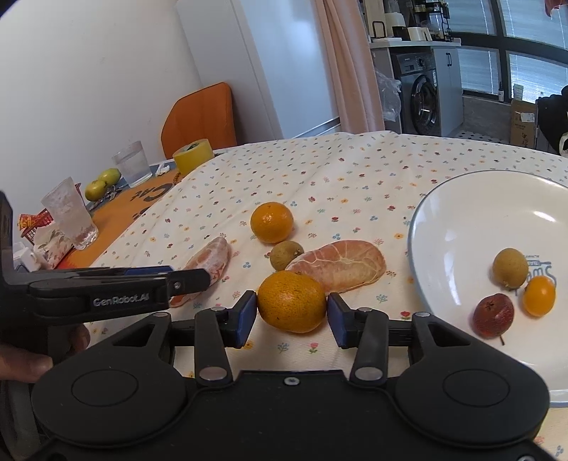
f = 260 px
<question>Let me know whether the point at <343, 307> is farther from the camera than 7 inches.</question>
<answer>No.</answer>
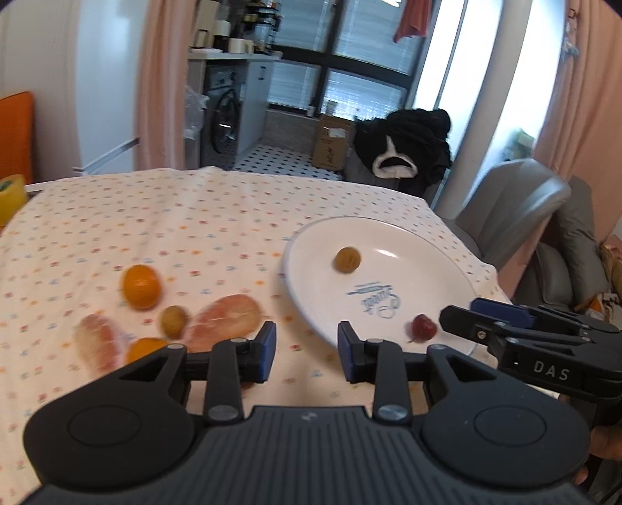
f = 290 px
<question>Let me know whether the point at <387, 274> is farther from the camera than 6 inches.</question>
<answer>Yes.</answer>
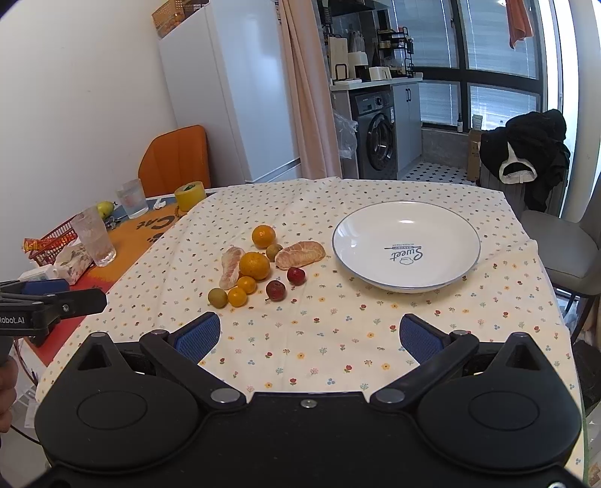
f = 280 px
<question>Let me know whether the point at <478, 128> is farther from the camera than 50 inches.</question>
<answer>Yes.</answer>
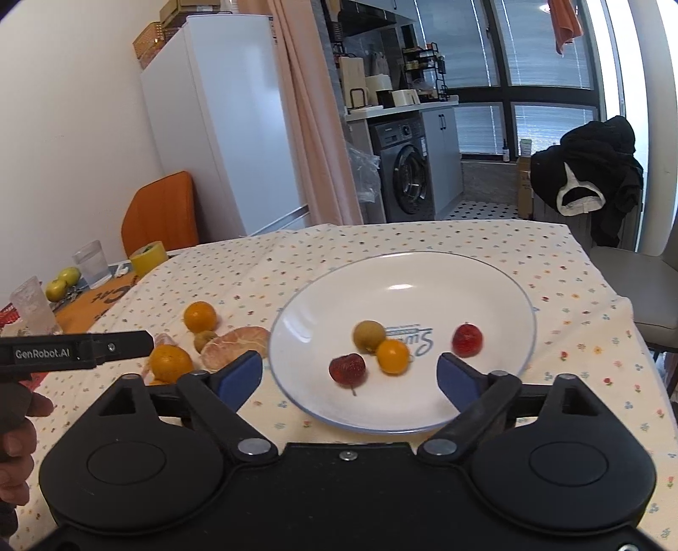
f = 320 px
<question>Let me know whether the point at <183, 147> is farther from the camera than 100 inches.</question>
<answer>No.</answer>
